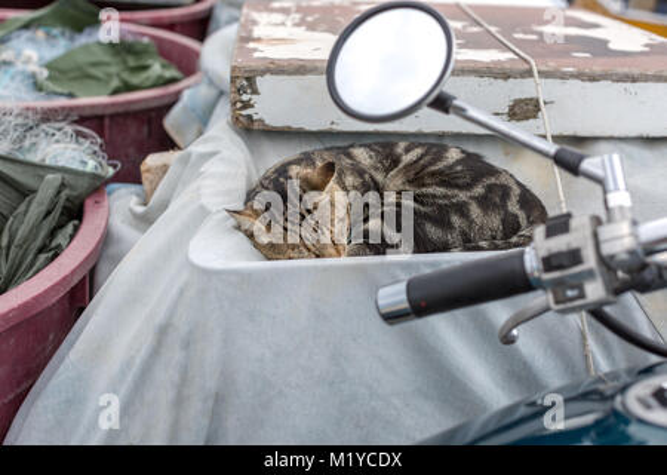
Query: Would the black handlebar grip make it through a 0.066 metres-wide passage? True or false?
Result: True.
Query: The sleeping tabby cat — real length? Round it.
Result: 0.38 metres.
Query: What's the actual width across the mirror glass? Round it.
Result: 0.11 metres.
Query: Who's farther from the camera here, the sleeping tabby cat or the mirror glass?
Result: The sleeping tabby cat.
